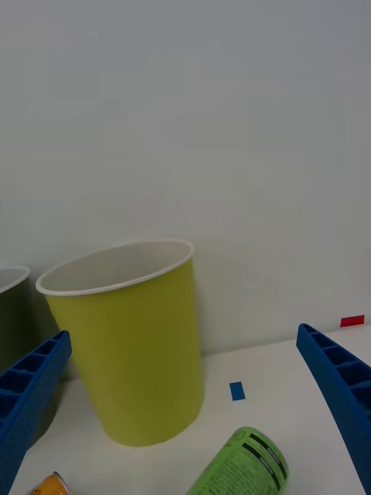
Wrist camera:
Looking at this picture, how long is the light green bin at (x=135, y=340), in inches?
11.1
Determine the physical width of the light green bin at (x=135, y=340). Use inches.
6.5
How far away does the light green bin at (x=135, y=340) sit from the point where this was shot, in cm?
33.8
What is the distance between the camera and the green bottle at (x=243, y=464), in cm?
27.4
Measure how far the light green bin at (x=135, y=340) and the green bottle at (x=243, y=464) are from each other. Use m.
0.157
